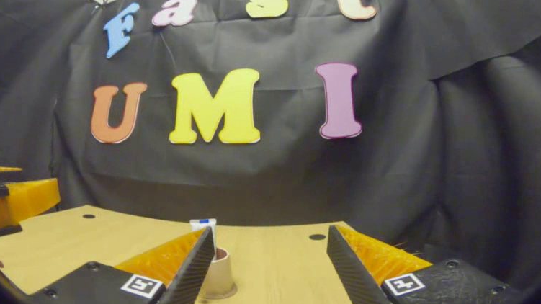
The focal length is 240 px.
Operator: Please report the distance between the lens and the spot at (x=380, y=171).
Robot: 750 mm
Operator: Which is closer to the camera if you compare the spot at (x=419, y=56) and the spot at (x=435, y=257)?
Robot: the spot at (x=435, y=257)
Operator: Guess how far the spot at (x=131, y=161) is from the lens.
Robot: 787 mm
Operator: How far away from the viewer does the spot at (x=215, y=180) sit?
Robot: 775 mm
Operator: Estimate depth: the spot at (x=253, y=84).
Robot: 799 mm
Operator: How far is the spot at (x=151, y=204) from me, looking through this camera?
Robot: 775 mm
